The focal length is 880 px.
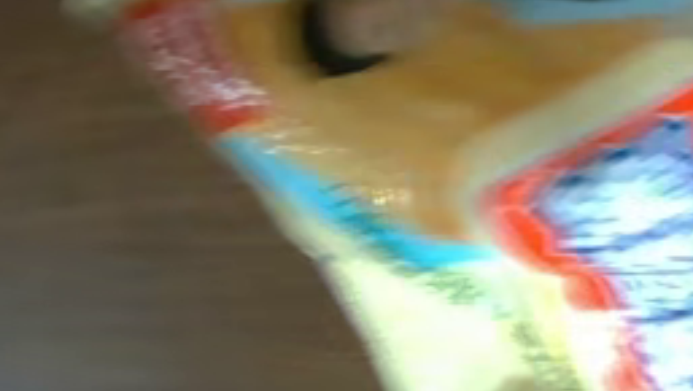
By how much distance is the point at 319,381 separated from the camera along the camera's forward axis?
0.702ft

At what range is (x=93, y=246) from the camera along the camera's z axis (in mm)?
226

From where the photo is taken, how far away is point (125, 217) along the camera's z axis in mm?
222

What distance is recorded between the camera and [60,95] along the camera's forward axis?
0.221 meters

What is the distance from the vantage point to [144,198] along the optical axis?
21.9cm

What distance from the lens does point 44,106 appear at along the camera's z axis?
0.732 feet
